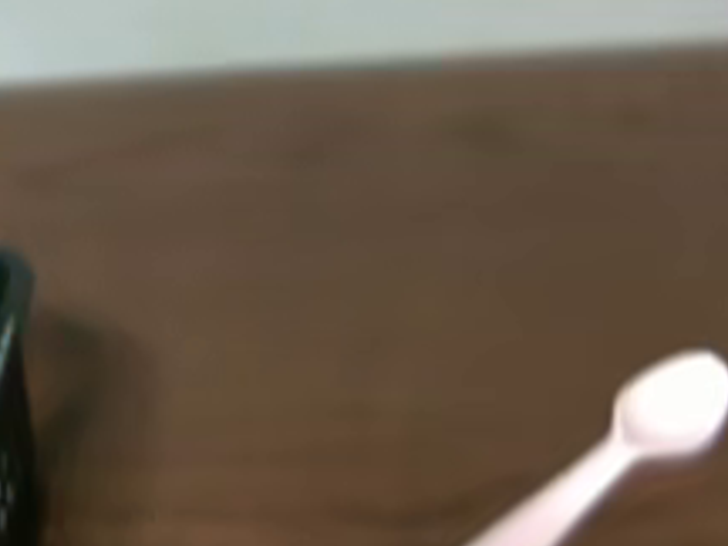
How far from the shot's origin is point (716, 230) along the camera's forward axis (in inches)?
19.64

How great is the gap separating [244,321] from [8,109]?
23.8 cm

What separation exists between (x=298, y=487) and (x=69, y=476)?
0.083 meters

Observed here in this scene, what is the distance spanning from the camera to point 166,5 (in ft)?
1.952

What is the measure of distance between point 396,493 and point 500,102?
0.905 feet

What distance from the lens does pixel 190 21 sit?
60.3cm

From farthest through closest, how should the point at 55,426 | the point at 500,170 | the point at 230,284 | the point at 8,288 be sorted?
the point at 500,170 → the point at 230,284 → the point at 55,426 → the point at 8,288

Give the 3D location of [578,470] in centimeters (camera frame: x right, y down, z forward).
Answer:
(7.2, 6.9, 38.7)

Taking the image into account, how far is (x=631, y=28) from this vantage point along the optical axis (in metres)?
0.632

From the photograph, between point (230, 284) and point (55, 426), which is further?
point (230, 284)

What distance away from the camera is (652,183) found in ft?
1.735

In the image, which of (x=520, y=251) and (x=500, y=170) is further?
(x=500, y=170)

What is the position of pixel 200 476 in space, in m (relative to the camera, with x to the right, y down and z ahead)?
(-0.059, 0.073, 0.384)

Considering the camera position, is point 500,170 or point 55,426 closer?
point 55,426

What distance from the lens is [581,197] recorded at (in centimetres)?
52.2

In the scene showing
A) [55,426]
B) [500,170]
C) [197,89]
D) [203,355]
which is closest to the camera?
[55,426]

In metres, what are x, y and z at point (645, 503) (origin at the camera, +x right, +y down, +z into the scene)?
(0.092, 0.078, 0.376)

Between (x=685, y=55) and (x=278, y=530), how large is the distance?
1.272ft

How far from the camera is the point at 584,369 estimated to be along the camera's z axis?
0.430m

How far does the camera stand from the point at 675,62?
2.037ft

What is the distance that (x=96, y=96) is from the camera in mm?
608

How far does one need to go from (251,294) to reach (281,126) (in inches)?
5.55

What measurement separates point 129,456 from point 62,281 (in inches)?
4.58
